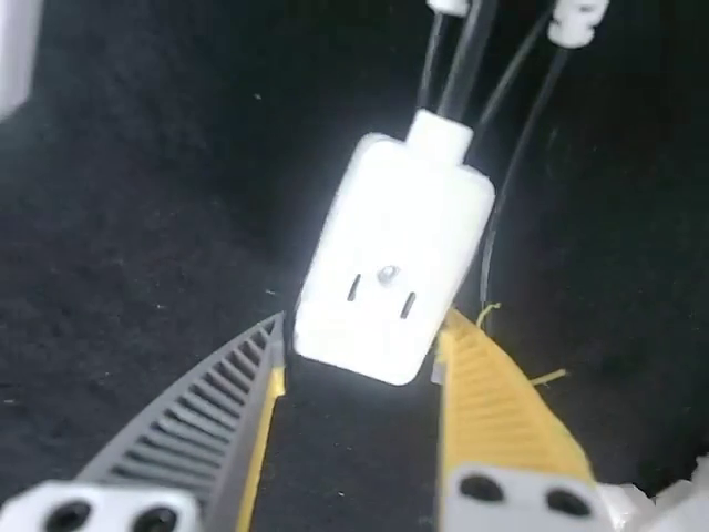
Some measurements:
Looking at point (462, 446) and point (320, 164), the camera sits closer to point (462, 446).
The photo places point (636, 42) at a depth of 11 cm.
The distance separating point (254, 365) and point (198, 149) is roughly 5 cm.
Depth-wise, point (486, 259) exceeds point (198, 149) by 2 cm.
